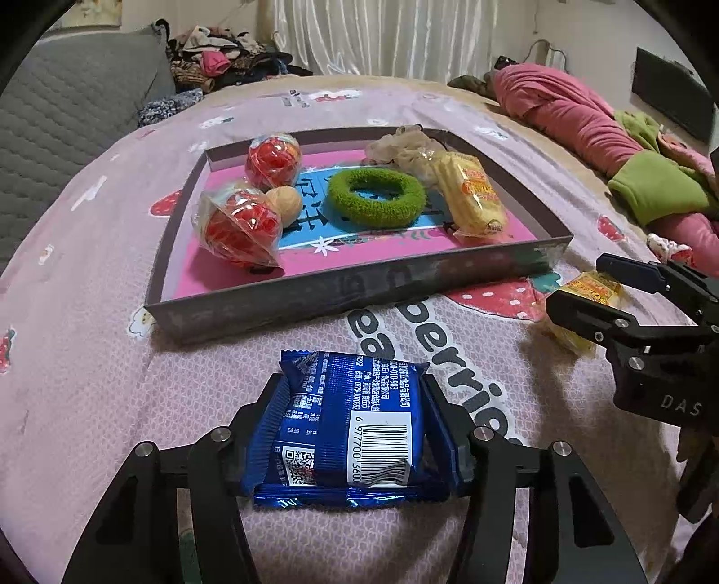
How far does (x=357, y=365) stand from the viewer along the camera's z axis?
11.0cm

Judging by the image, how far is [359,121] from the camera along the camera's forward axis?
13.99 inches

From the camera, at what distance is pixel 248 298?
13.0cm

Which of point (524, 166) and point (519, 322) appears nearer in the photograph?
point (519, 322)

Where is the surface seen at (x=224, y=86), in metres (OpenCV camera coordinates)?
(-0.747, -1.254, 1.065)

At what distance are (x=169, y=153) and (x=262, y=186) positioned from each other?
10.60 inches

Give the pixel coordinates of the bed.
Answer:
(111, 387)

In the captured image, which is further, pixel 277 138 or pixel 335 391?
pixel 277 138

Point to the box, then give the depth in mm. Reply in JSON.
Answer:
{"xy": [360, 284], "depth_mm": 146}

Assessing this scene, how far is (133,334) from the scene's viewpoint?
134mm

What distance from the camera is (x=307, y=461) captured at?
0.269ft

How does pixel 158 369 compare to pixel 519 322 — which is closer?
pixel 158 369

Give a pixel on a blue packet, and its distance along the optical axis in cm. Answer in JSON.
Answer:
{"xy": [355, 426], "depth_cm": 9.0}

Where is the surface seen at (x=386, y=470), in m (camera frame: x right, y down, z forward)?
(0.010, 0.053, 0.080)

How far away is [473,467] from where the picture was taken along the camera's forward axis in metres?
0.063

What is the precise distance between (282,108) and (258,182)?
36.0cm

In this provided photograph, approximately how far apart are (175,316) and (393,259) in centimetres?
11.8

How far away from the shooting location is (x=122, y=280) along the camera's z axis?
0.160 meters

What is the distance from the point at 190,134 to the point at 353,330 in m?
0.482

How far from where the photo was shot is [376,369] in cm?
10.9
